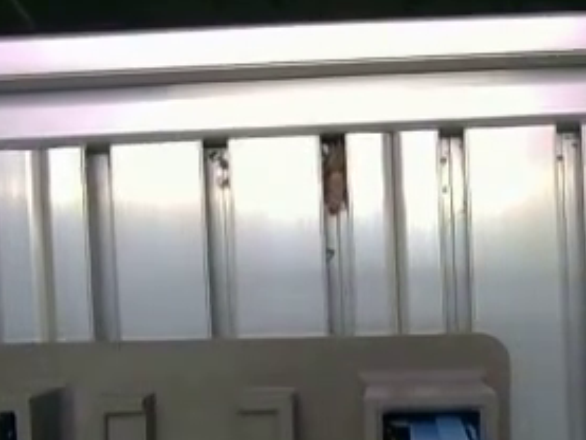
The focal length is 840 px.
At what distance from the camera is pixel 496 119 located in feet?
0.922

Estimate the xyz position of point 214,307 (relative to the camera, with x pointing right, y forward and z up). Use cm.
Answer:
(-2.6, 28.9, -3.0)

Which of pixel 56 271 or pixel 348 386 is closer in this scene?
pixel 348 386

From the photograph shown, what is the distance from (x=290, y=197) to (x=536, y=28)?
0.328 ft

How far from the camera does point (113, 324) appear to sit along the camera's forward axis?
29.4 centimetres

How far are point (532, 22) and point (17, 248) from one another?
0.190 meters

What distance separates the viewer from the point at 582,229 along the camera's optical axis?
0.278 meters

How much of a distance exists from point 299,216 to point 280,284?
0.078 feet

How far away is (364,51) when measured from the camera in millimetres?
286

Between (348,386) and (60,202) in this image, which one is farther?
(60,202)

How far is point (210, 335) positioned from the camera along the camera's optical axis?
0.939 ft

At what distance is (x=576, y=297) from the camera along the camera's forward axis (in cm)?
27.6

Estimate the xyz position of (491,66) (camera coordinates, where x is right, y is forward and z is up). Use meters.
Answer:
(0.067, 0.283, 0.052)

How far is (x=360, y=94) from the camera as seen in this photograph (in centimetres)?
28.7

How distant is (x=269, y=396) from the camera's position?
0.268 metres

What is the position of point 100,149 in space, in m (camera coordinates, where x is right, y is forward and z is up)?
(-0.064, 0.298, 0.023)

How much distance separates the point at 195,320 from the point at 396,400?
83 mm

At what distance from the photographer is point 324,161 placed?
0.950 feet

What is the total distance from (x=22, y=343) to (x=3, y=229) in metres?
0.040

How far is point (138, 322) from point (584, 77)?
0.565 ft
